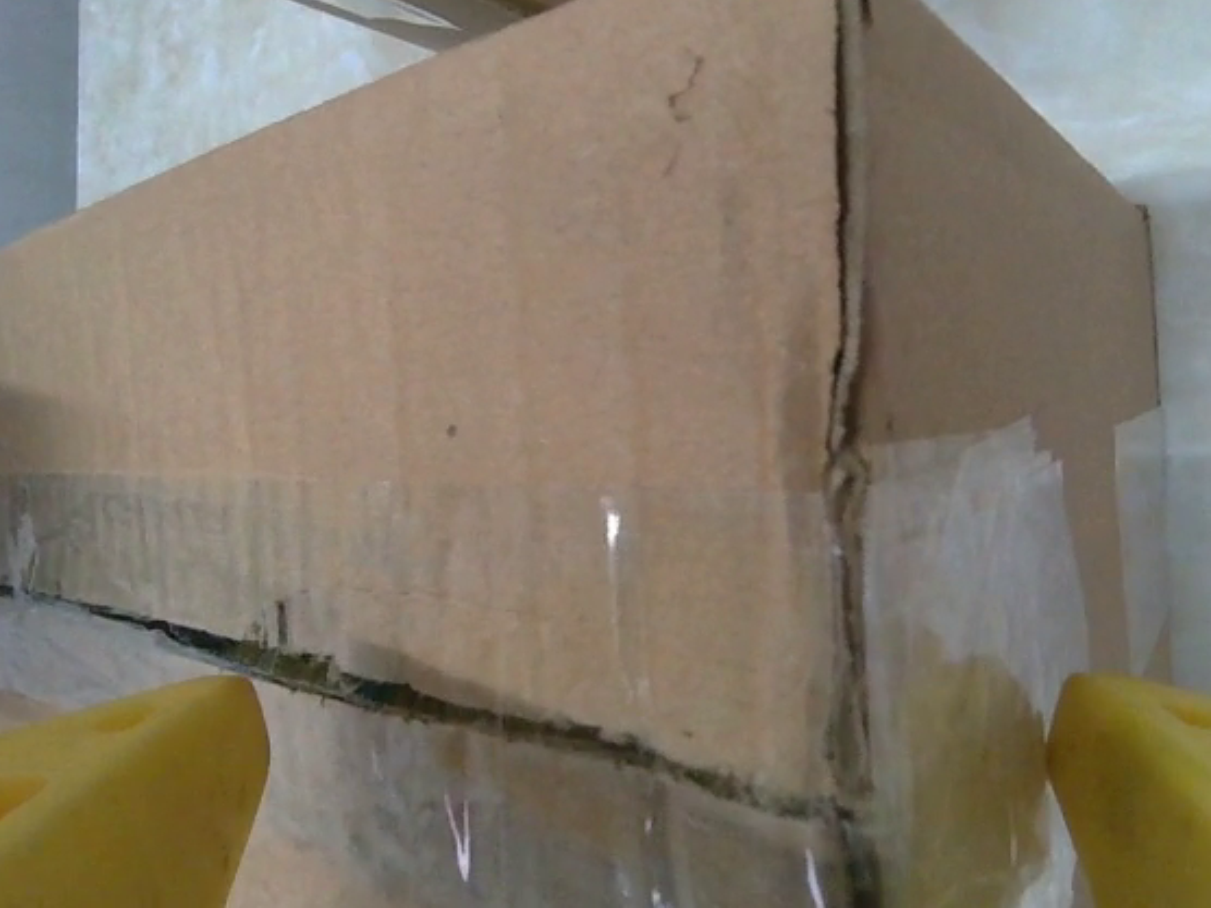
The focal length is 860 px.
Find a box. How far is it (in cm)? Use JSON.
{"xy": [482, 390], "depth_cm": 8.9}
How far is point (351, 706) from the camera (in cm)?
10.3
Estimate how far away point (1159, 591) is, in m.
0.179
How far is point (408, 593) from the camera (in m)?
0.097
